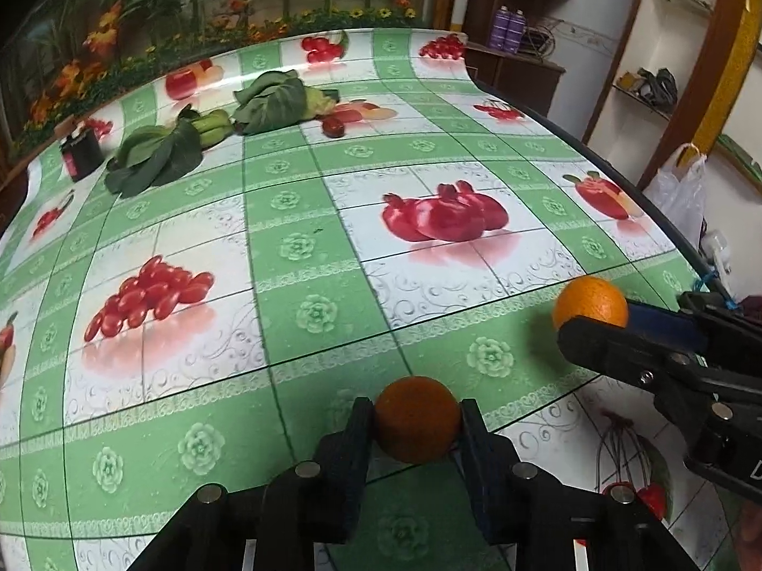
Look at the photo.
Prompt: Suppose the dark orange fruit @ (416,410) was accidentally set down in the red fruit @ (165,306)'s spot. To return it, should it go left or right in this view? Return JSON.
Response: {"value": "right"}

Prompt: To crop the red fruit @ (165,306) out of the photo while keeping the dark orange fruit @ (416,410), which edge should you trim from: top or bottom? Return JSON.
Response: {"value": "top"}

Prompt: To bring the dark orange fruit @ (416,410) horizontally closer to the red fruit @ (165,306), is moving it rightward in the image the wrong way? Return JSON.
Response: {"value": "yes"}

